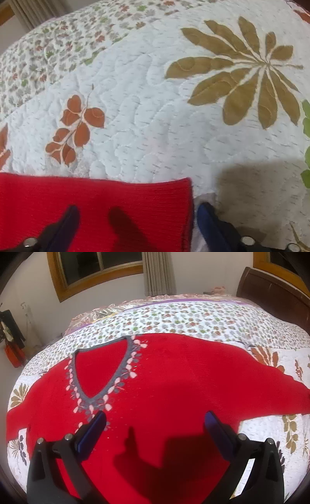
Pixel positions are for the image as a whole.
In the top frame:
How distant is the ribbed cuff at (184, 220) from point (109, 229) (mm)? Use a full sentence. The 3D distance between point (109, 229) and the ribbed cuff at (184, 220) comes to 58 millimetres.
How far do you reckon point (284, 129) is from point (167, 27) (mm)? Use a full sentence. The 3D distance between point (284, 129) and point (167, 27) comes to 166 millimetres.
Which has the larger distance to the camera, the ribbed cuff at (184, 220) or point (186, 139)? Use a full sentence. Given the ribbed cuff at (184, 220) and point (186, 139), the farther one from the lens is point (186, 139).
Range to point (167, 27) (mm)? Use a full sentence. The camera is separated from point (167, 27) by 194 millimetres.
